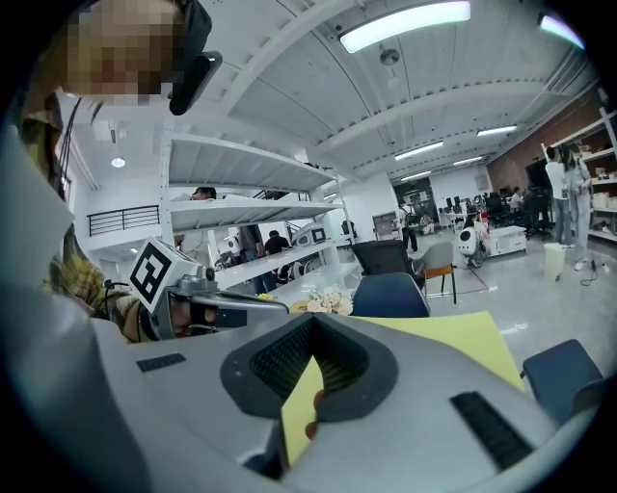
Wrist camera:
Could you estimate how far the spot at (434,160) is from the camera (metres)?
Around 3.883 m
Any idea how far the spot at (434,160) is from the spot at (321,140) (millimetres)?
Around 4495 mm
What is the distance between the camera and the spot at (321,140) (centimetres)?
Around 255.7 cm
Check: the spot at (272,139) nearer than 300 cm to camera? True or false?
True
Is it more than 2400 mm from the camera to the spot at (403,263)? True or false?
False
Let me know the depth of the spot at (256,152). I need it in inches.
Around 37.8 in
